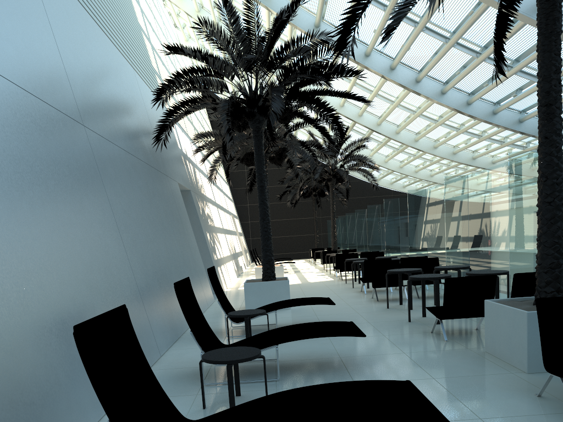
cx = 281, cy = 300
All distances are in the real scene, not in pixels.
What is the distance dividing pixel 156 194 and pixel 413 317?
553 centimetres

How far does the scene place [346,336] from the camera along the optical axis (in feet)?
17.1

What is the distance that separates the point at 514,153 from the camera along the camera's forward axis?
743 cm

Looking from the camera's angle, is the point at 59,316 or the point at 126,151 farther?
the point at 126,151

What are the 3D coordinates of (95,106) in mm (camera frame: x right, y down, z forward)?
(-2781, -2907, 7184)

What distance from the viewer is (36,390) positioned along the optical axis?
3540 mm

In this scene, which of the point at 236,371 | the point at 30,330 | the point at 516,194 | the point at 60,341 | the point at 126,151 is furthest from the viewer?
the point at 126,151

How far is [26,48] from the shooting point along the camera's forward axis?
17.1 ft

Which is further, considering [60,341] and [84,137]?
[84,137]

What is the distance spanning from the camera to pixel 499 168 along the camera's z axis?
883 cm

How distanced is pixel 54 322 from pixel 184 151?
12726mm

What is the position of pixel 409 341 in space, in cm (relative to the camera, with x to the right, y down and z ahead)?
(180, 58, 673)

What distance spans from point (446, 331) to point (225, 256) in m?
12.7

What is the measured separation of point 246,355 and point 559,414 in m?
2.63

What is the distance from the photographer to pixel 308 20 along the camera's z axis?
15.9 metres

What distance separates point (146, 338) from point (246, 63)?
6.58 metres

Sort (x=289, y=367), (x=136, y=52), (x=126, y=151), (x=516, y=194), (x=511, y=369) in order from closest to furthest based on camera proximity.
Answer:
(x=511, y=369) < (x=289, y=367) < (x=516, y=194) < (x=126, y=151) < (x=136, y=52)

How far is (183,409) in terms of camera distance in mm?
4542

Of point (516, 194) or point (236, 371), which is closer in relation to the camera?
point (236, 371)

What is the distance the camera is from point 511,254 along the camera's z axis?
7624 mm

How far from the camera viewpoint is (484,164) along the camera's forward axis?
887 inches

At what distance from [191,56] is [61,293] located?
6684 millimetres

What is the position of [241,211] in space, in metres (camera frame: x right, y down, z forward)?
(-2.96, -6.51, 35.09)
